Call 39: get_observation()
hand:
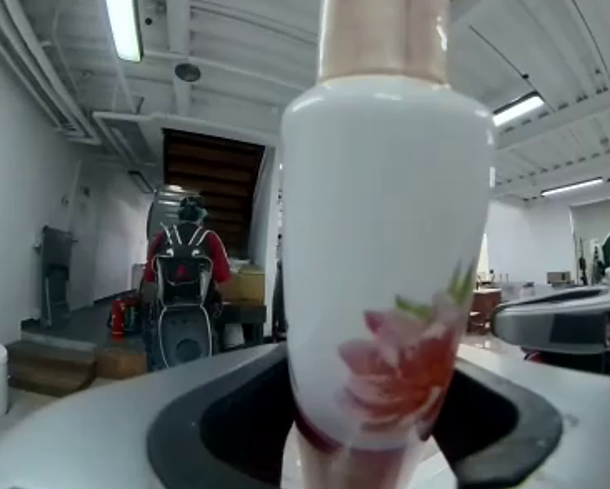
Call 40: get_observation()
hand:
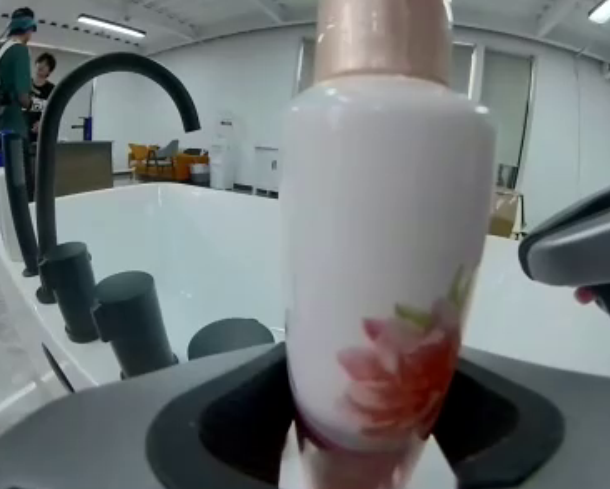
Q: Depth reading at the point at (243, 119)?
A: ~13.6 ft
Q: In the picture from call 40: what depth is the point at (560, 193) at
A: ~7.7 ft
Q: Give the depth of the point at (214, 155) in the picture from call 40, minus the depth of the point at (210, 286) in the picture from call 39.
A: 8.2 ft
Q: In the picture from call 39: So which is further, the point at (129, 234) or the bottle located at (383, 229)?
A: The point at (129, 234)
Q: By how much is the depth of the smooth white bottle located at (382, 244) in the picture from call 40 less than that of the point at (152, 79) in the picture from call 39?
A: 7.1 ft
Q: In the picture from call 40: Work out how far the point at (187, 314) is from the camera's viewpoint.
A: ~3.4 ft
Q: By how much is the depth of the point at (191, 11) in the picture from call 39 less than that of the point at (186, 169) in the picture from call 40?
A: 9.9 ft
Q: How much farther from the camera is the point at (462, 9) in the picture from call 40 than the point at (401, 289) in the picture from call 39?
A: 6.7 ft
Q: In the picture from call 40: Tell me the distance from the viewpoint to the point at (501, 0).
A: ~5.3 ft
